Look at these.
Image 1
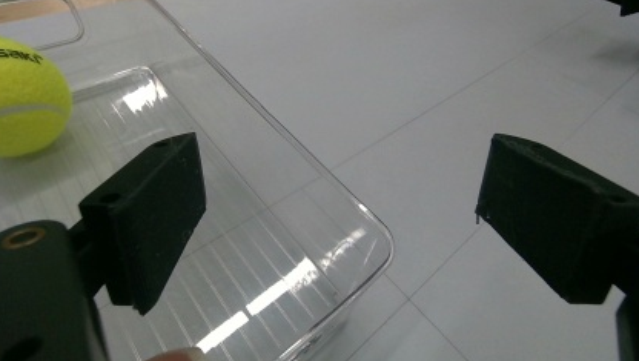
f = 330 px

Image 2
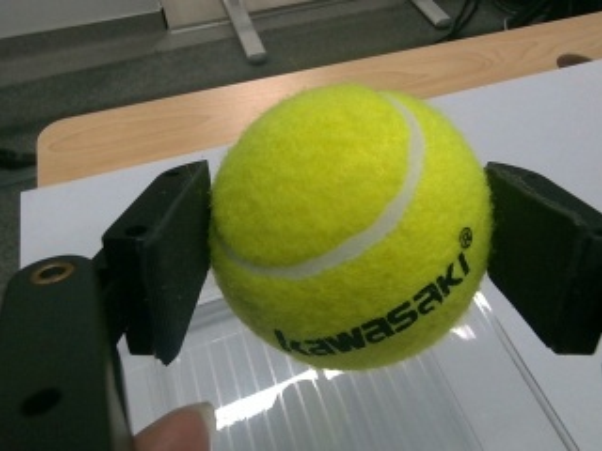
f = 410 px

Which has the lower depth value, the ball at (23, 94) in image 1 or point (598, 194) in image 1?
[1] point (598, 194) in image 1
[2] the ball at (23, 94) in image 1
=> [1] point (598, 194) in image 1
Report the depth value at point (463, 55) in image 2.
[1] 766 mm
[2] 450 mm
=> [2] 450 mm
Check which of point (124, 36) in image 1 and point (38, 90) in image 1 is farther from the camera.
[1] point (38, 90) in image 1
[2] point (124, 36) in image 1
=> [2] point (124, 36) in image 1
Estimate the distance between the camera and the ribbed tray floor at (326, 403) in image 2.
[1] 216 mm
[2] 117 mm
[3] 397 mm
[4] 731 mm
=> [1] 216 mm
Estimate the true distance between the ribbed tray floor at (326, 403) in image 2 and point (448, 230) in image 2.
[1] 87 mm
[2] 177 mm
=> [2] 177 mm
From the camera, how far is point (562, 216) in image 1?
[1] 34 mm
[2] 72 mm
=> [2] 72 mm
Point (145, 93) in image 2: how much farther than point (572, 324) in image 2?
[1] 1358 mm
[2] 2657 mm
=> [1] 1358 mm
